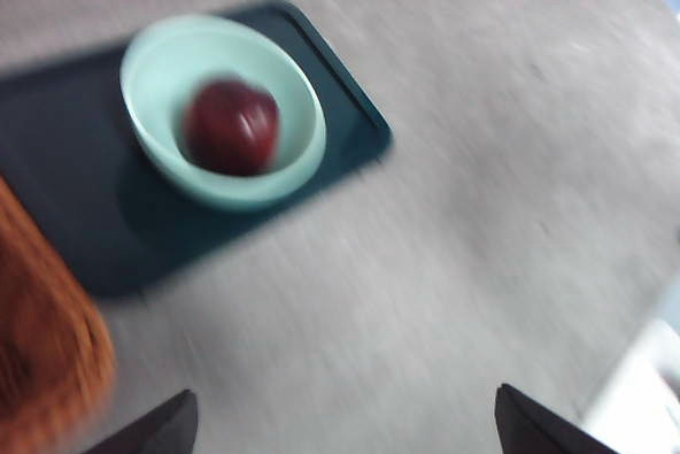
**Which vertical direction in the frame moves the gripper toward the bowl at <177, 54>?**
Up.

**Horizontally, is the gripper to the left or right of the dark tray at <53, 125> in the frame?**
Right.

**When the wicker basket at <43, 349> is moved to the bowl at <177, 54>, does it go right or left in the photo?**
Right.

